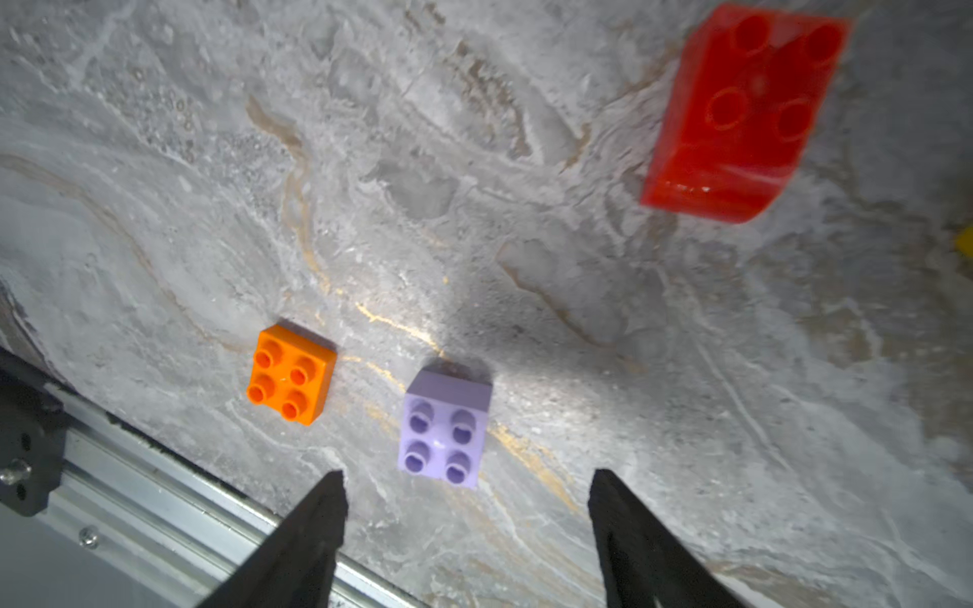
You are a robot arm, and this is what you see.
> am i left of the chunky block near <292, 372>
no
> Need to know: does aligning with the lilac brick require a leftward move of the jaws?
yes
